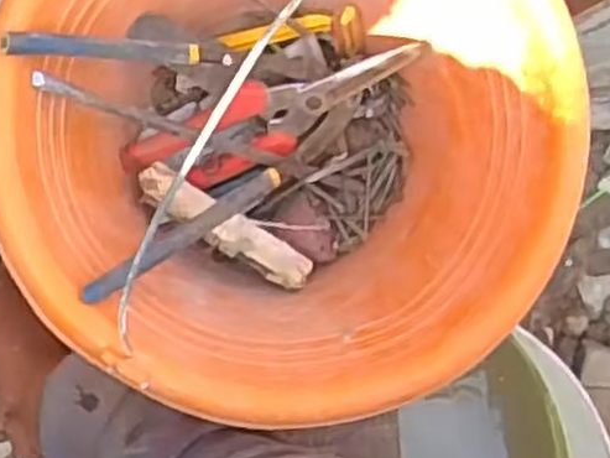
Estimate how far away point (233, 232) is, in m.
0.47
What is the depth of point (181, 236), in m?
0.40
